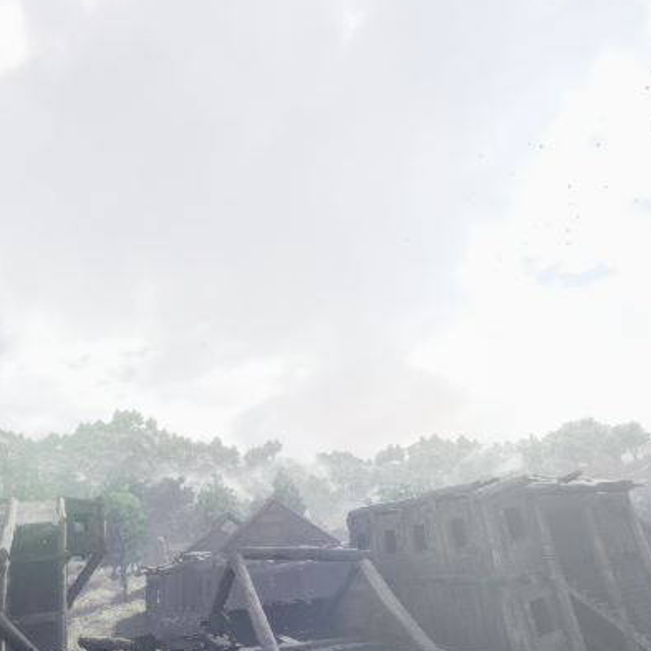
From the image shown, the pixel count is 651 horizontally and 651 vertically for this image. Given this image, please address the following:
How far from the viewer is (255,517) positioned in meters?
32.3

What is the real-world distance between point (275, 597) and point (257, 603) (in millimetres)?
16959

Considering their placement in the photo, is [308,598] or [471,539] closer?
[471,539]

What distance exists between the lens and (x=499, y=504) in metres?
18.3

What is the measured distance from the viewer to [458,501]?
62.2ft

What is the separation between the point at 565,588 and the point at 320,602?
8966mm

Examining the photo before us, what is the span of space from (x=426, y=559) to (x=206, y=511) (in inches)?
1676

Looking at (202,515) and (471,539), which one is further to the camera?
(202,515)

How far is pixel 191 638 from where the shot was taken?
1665 cm

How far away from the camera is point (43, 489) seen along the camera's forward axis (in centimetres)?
4585

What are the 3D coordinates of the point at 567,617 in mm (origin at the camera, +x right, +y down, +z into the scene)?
(7534, 9463, 17356)

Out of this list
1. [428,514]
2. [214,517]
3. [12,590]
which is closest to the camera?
[428,514]

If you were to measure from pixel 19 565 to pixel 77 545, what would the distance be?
2994mm

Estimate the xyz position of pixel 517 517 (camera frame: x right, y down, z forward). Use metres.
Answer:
(6.42, 6.79, 18.69)

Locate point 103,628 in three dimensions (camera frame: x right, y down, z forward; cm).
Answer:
(-1564, 2160, 3430)

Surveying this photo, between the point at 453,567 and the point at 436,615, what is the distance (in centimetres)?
211

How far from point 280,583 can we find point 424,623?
13.7m

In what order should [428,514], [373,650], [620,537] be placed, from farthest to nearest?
[620,537] → [428,514] → [373,650]

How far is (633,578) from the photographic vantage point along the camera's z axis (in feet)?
73.1

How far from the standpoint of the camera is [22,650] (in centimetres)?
1533

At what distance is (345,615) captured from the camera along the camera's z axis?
65.0ft

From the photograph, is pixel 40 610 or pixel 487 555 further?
pixel 40 610

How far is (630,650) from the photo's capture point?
18.0 metres
